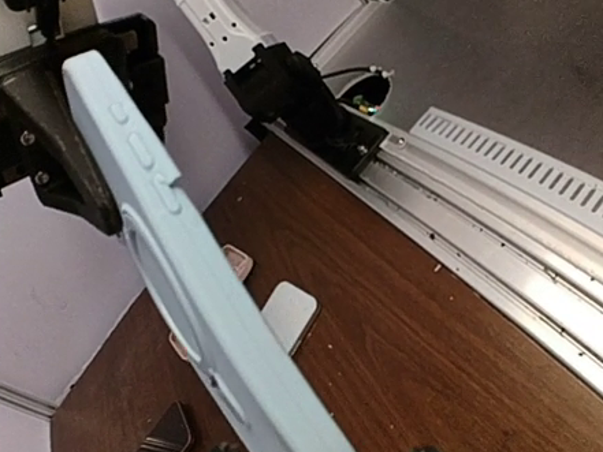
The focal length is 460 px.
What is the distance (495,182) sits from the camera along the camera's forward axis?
0.371 m

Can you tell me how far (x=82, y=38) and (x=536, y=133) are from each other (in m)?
0.359

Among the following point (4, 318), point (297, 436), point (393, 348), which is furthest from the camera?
point (4, 318)

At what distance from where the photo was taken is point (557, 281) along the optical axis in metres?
0.293

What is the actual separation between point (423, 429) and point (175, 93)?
1.883ft

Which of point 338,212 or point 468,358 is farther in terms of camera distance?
point 338,212

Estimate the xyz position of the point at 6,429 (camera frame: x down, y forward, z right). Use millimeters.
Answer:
(385, 699, -568)

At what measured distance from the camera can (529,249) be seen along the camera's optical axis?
1.050ft

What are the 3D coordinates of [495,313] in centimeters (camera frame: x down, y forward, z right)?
(6.5, 31.5, 14.3)

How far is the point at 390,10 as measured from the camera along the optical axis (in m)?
0.660

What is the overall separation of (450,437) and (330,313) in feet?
0.568

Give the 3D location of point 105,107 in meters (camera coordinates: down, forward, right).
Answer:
(-0.032, 0.115, -0.053)

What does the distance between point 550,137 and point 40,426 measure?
38.75 inches

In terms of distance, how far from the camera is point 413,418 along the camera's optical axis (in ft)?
1.035

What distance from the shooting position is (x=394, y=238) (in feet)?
1.385

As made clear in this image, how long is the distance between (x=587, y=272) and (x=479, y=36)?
329mm

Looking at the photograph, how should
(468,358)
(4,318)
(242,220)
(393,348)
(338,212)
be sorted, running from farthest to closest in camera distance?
(4,318)
(242,220)
(338,212)
(393,348)
(468,358)

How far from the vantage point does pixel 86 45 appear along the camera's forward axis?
173mm

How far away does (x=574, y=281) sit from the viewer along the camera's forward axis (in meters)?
0.282

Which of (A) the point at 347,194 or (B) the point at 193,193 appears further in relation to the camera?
(B) the point at 193,193

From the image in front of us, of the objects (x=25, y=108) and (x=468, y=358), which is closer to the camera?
(x=25, y=108)

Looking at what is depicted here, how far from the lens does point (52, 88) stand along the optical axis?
157mm

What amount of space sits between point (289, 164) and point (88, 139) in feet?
1.598
